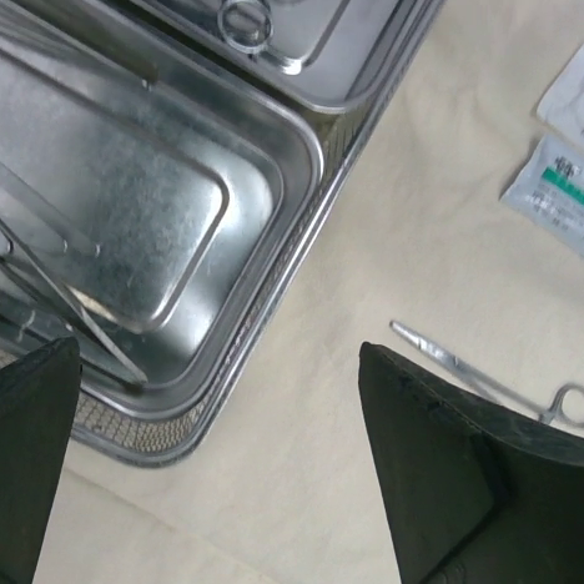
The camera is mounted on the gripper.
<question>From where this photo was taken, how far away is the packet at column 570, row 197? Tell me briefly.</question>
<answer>I'd say 31.8 centimetres.</answer>
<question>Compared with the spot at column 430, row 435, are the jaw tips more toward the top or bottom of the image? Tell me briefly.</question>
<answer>The jaw tips are nearer the top of the image than the spot at column 430, row 435.</answer>
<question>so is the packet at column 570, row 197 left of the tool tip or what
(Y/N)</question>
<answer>N</answer>
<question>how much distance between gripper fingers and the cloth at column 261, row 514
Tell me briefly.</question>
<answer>18.1 centimetres away.</answer>
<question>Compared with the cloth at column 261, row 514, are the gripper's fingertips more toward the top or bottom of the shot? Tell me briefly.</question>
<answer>The gripper's fingertips are closer to the top edge than the cloth at column 261, row 514.</answer>
